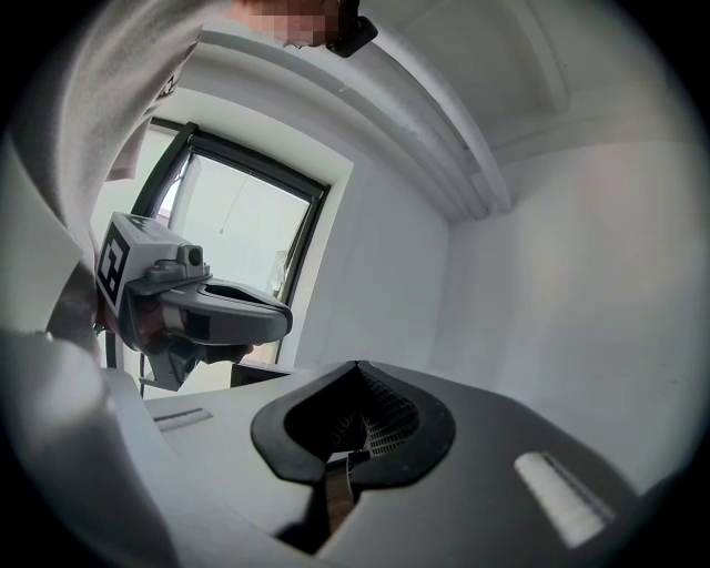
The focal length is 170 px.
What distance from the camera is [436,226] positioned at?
3.395 ft

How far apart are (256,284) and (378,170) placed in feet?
3.248

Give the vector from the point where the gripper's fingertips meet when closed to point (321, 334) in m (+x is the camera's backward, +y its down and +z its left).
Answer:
(-0.537, 0.152, 0.136)

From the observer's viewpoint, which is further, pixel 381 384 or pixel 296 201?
pixel 296 201

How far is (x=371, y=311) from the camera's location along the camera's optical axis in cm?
76.1

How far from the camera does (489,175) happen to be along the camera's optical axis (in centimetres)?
65.5

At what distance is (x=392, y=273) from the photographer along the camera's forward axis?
0.827 m

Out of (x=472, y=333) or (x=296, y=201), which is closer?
(x=472, y=333)

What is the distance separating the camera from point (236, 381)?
0.823 ft

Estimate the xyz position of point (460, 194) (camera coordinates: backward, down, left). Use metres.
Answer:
(-0.862, -0.545, -0.638)

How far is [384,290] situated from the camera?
2.627 ft

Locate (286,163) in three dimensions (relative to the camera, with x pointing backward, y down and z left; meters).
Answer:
(-0.809, -0.695, 0.408)

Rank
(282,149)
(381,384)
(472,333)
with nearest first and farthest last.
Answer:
(381,384)
(282,149)
(472,333)

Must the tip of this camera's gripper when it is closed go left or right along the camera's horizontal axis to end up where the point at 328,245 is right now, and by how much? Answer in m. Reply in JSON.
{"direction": "left", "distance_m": 0.108}

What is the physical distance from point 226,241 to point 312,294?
0.690 meters

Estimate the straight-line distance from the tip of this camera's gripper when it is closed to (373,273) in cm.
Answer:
67.7

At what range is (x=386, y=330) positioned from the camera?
80.2 centimetres

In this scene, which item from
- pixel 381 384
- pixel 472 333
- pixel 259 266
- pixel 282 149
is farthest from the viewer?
pixel 259 266

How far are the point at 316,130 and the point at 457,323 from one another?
1317mm

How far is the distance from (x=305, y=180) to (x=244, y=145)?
424mm

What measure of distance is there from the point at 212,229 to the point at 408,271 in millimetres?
1151

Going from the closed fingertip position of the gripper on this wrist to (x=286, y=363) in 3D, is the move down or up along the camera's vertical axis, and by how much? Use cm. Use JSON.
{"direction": "down", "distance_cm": 28.9}

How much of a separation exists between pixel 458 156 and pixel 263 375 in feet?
4.069

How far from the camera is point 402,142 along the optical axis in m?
0.726

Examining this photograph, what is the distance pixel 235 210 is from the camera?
0.817 m

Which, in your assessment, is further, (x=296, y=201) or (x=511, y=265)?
(x=296, y=201)

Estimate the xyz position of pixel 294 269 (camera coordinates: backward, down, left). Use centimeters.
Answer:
(-85.1, -7.5, 33.0)
